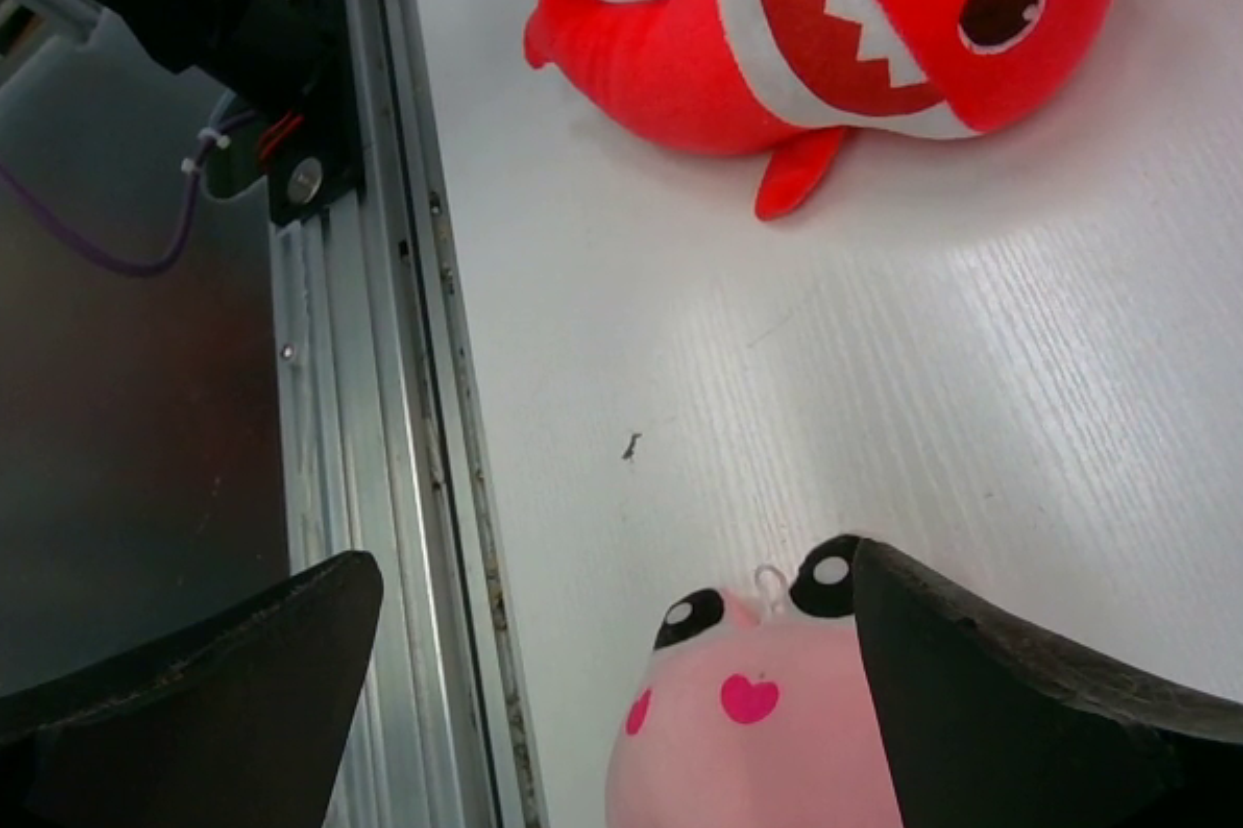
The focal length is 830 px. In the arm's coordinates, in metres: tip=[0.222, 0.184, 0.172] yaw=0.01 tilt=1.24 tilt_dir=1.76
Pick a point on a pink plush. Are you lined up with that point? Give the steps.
Pink plush: at (751, 808)
Where the gripper would land if it went straight down: (779, 624)
Gap right in the image ≈ -0.004 m
Gap up in the image ≈ -0.046 m
Image right, in the arm's axes = (cos(yaw), sin(yaw)) = (cos(0.01), sin(0.01)) = (1.000, 0.010)
Image up, in the arm's axes = (-sin(yaw), cos(yaw)) = (-0.010, 1.000)
Move = gap right * image right + gap up * image up = -0.004 * (1.000, 0.010) + (-0.046) * (-0.010, 1.000) = (-0.004, -0.046) m
Target = tip + move = (0.222, 0.184) + (-0.004, -0.046) = (0.218, 0.138) m
Length of the move = sqrt((-0.004)^2 + (-0.046)^2) = 0.046 m
Lined up (within 0.02 m)? 0.046 >= 0.02, so no
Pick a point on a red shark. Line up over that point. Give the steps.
Red shark: at (785, 53)
Where the gripper would land if it went straight down: (779, 624)
Gap right in the image ≈ 0.018 m
Gap up in the image ≈ 0.179 m
Image right, in the arm's axes = (cos(yaw), sin(yaw)) = (cos(0.01), sin(0.01)) = (1.000, 0.010)
Image up, in the arm's axes = (-sin(yaw), cos(yaw)) = (-0.010, 1.000)
Move = gap right * image right + gap up * image up = 0.018 * (1.000, 0.010) + 0.179 * (-0.010, 1.000) = (0.016, 0.179) m
Target = tip + move = (0.222, 0.184) + (0.016, 0.179) = (0.238, 0.363) m
Length of the move = sqrt(0.016^2 + 0.179^2) = 0.180 m
Lined up before moving (within 0.02 m)? 0.180 >= 0.02, so no
